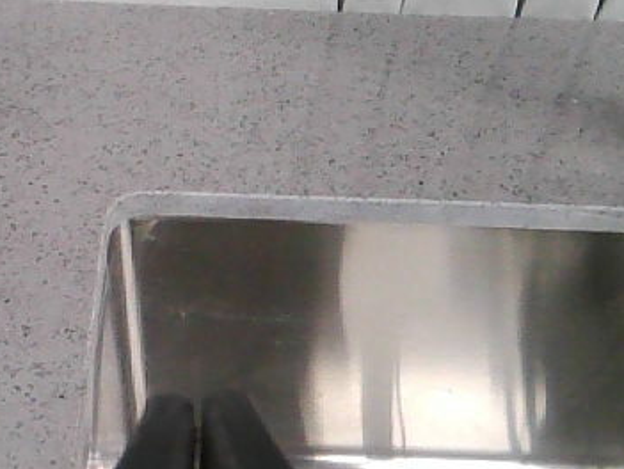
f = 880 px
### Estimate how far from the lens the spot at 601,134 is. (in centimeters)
Approximately 48.1 centimeters.

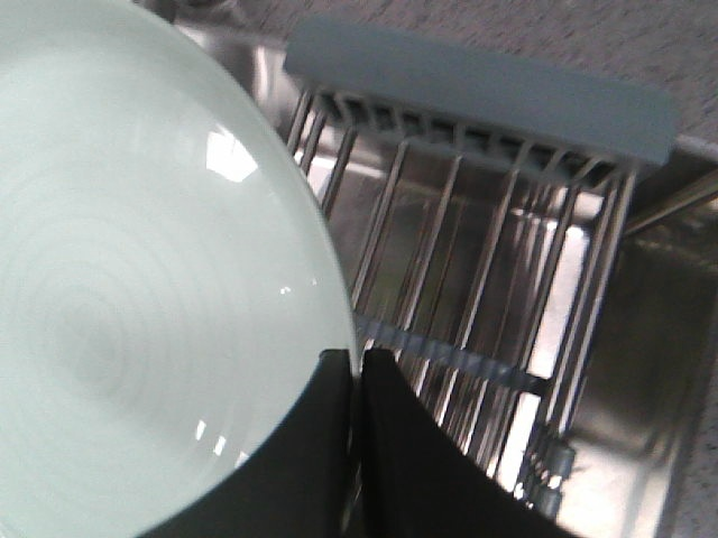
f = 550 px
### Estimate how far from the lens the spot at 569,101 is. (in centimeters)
Approximately 26.6 centimeters.

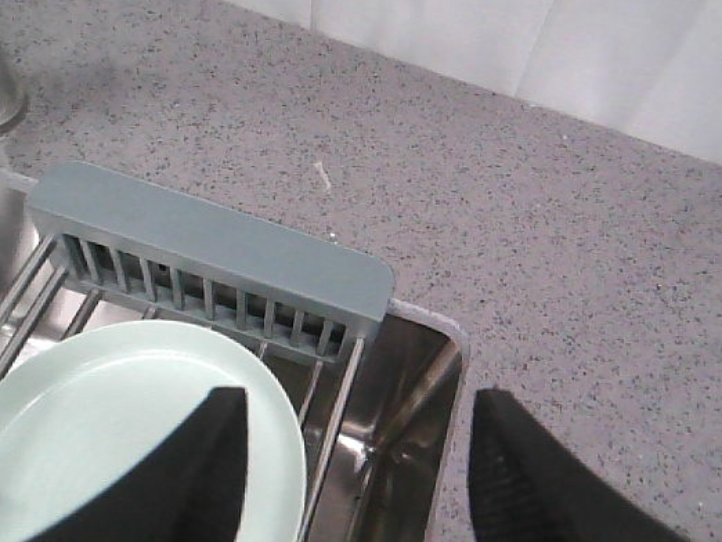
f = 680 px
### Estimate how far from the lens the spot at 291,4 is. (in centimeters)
Approximately 44.9 centimeters.

